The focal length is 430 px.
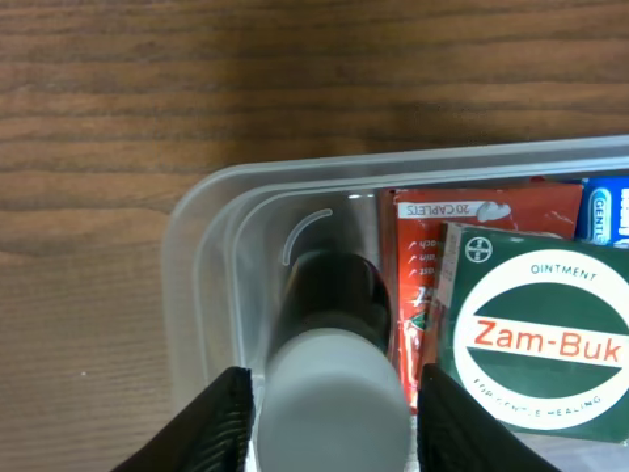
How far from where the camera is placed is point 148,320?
19.1 centimetres

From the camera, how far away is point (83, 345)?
192 mm

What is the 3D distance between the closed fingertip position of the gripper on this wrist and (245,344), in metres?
0.103

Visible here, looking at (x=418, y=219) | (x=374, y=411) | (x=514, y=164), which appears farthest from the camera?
(x=514, y=164)

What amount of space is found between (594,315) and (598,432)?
0.039 metres

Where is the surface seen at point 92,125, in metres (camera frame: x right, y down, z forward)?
(-0.094, -0.047, 0.182)

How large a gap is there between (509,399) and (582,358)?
2.5cm

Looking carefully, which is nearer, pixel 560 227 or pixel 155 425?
pixel 560 227

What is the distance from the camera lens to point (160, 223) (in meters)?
0.187

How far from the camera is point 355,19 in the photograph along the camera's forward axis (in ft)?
0.586

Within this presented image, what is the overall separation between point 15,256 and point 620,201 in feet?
0.814

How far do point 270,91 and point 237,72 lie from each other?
16 millimetres

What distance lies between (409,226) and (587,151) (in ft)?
0.302

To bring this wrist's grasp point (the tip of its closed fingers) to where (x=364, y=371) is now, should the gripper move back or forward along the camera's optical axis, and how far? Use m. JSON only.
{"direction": "back", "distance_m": 0.018}

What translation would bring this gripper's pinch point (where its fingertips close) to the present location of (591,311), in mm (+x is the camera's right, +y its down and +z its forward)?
(83, -11, 31)

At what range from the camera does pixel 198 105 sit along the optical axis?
18.1cm

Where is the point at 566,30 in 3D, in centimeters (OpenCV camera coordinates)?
(10.9, -8.9, 18.0)

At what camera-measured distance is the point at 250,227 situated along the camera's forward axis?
0.610ft

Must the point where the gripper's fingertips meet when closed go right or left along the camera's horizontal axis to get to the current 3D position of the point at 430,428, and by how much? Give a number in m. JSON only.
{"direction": "right", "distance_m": 0.021}

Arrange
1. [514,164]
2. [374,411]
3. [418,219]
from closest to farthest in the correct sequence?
[374,411]
[418,219]
[514,164]

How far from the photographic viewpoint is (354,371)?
77mm

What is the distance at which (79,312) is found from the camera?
19.0cm

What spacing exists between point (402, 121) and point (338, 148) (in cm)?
3.0

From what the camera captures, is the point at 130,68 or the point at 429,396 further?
the point at 130,68

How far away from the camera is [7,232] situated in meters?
0.186

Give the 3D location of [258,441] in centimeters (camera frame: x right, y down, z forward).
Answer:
(-1.0, 3.6, 7.5)

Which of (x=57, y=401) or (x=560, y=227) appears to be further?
(x=57, y=401)
